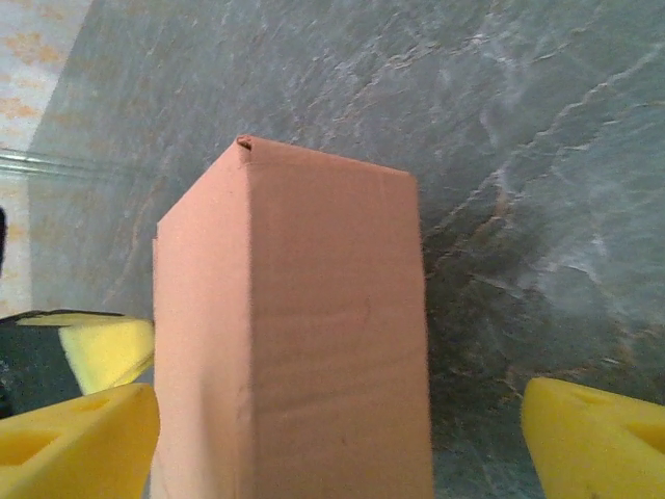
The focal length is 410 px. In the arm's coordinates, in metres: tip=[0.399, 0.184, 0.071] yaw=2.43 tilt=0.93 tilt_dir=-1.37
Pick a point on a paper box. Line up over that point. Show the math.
Paper box: at (292, 347)
Where the gripper would land: (457, 363)
Error right in the picture ≈ 0.012 m (as if seen from straight overhead; perspective puts the point's pixel left of the landing spot)
Error up in the picture ≈ 0.015 m
Picture right, in the arm's axes = (cos(yaw), sin(yaw)) = (cos(2.43), sin(2.43)) = (-0.757, 0.653)
Picture up, in the arm's axes = (-sin(yaw), cos(yaw)) = (-0.653, -0.757)
Move = error right * picture right + error up * picture up = 0.012 * (-0.757, 0.653) + 0.015 * (-0.653, -0.757) = (-0.019, -0.004) m
Target = tip + move = (0.399, 0.184) + (-0.019, -0.004) = (0.380, 0.180) m
Length of the move = sqrt((-0.019)^2 + (-0.004)^2) = 0.019 m
Lined up before the move (within 0.02 m)? 0.019 < 0.02, so yes
